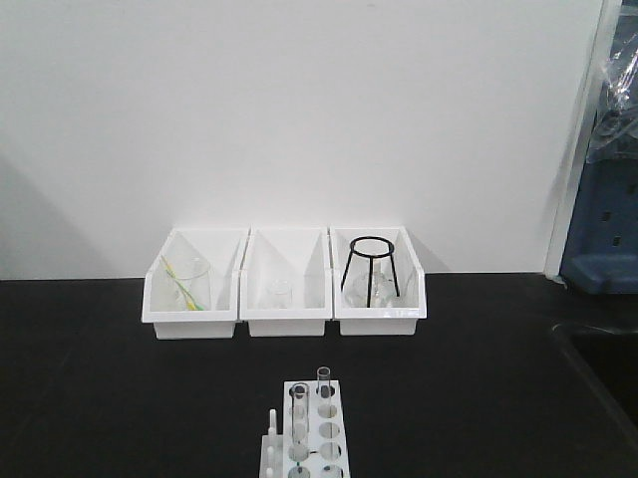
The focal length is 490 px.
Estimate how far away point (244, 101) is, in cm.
89.5
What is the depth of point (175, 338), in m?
0.846
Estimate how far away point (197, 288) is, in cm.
97.5
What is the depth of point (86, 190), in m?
0.962
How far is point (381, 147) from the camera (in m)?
0.937
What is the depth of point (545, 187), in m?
0.987
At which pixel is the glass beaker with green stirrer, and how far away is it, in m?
(192, 279), 1.003 m
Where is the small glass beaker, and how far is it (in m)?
(278, 292), 0.966 m
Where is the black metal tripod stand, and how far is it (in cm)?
(389, 253), 99.6 cm
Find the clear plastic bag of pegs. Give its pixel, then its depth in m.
(614, 136), 0.840 m
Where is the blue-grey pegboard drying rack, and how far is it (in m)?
(600, 254), 1.008 m
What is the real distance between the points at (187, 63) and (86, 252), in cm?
44.7
